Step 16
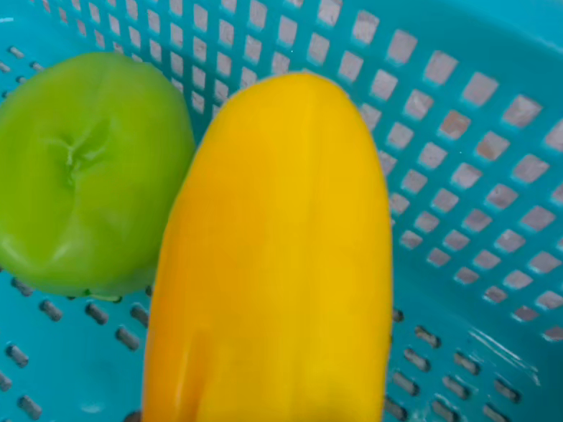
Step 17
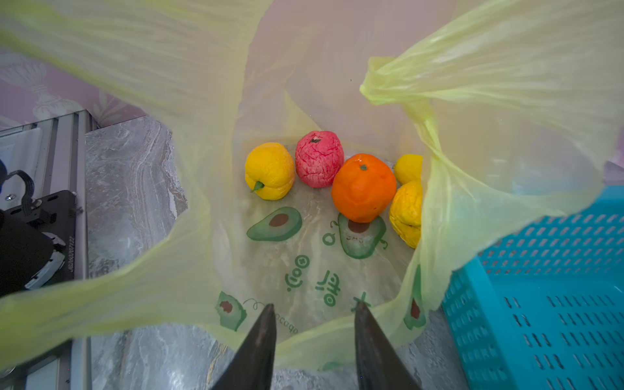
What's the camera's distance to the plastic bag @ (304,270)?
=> 9.4in
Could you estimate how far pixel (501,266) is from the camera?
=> 9.1in
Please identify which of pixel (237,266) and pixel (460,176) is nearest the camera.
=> Pixel (460,176)
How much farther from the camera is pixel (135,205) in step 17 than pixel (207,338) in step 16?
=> 8.3in
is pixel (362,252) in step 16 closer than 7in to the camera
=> Yes
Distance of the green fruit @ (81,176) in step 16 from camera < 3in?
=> No
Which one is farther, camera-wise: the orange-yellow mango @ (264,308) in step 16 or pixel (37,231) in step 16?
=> Pixel (37,231) in step 16
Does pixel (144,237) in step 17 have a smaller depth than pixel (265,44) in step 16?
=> No
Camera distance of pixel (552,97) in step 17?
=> 3.1in
